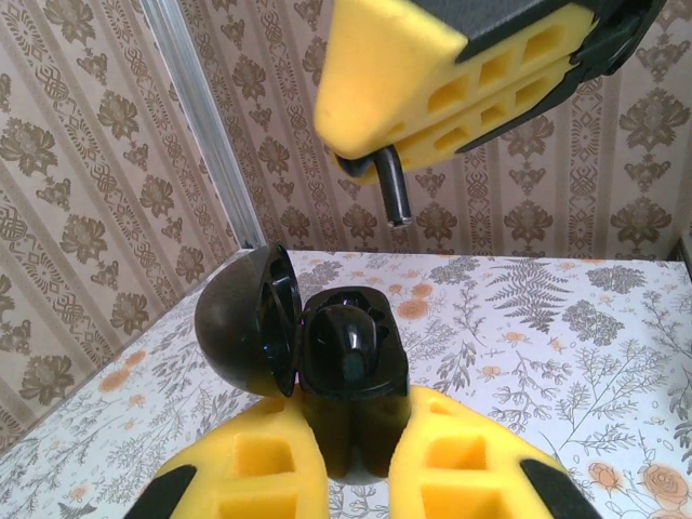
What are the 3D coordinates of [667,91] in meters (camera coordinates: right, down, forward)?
(0.363, -0.193, 0.477)

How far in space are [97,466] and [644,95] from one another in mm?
739

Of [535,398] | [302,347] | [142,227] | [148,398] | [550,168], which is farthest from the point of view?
[142,227]

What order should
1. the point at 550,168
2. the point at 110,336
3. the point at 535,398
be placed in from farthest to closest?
the point at 110,336
the point at 550,168
the point at 535,398

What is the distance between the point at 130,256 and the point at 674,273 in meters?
0.753

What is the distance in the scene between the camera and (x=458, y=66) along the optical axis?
0.086 m

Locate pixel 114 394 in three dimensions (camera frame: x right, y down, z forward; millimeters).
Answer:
(-303, 172, 537)

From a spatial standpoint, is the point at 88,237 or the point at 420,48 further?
the point at 88,237

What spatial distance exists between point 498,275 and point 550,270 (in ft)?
0.214

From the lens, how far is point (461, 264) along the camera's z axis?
2.006 feet

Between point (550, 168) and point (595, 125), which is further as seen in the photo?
point (550, 168)

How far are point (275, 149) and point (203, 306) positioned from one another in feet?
2.360

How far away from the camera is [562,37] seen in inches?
3.66

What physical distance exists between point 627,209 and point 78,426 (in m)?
0.752

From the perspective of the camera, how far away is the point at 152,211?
27.57 inches

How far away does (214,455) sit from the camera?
0.063 metres

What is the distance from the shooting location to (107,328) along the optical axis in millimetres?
636

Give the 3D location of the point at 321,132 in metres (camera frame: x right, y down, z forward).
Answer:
(-0.007, -0.032, 0.106)

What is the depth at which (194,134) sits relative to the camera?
767 mm

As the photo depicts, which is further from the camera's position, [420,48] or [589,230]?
[589,230]

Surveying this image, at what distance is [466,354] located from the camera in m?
0.462

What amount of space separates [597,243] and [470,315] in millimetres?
245

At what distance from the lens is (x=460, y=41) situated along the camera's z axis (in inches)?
3.17
